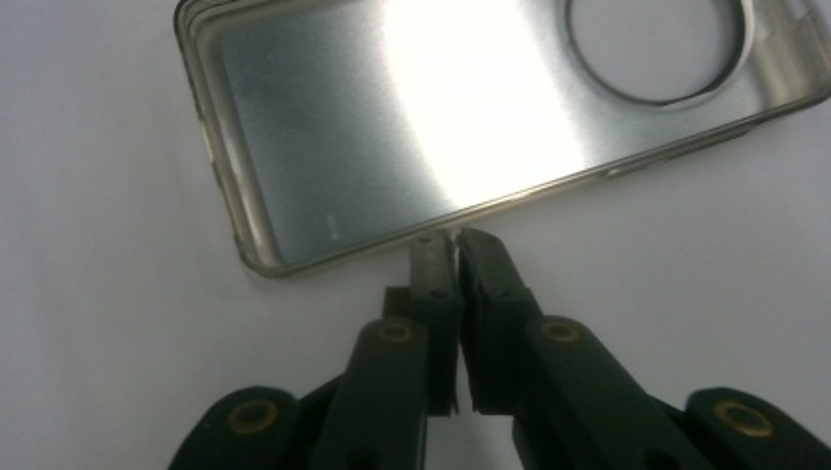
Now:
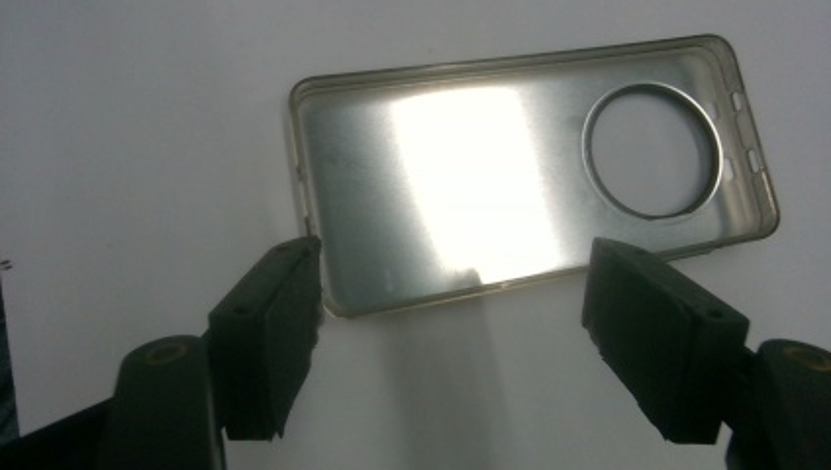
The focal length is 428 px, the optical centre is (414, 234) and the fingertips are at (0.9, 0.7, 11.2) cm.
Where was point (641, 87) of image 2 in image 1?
out of view
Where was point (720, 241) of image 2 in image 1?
[758, 116]
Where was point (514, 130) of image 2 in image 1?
[471, 20]
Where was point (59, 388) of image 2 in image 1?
out of view
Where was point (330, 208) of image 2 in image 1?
[249, 148]
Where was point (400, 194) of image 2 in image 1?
[338, 121]
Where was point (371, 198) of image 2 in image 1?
[302, 131]
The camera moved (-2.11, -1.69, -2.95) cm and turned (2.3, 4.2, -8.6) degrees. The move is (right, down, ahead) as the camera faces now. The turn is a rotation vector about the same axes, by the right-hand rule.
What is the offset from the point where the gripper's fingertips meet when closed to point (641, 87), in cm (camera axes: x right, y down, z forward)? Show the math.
Same point in image 1: out of view, so can't triangulate
Depth by eye: about 16.6 cm
Right of the camera = (x - centre x) * depth / focal length = (641 - 414) * 16.6 / 428 = 8.8 cm
Down from the camera = (y - centre y) * depth / focal length = (87 - 234) * 16.6 / 428 = -5.7 cm
From the fingertips = (right, down, depth) - fingertips = (8.8, -5.7, 16.6) - (0.9, 0.7, 11.2) = (7.9, -6.4, 5.4) cm
Between the fingers? no
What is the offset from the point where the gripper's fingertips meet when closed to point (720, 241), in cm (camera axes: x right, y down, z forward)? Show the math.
Same point in image 1: (758, 116)
Lens distortion: small
Corrected for the turn = (758, 116) rotated by (-2.3, -4.2, 8.6) degrees = (718, 187)
Parallax in y = 187 - 241 = -54 px
Pixels from centre = 187 - 234 = -47 px
Depth = (focal length * move down - pixels from centre * move ahead) / parallax = (428 * (-1.69) - (-47) * (-2.95)) / (-54) = (-723.32 - 138.65) / (-54) = -861.97 / (-54) = 16.0 cm
Right of the camera: about 11.6 cm
Down from the camera: about 0.3 cm
From the fingertips = (right, down, depth) - fingertips = (11.6, 0.3, 16.0) - (0.9, 0.7, 11.2) = (10.7, -0.4, 4.8) cm
Between the fingers? no
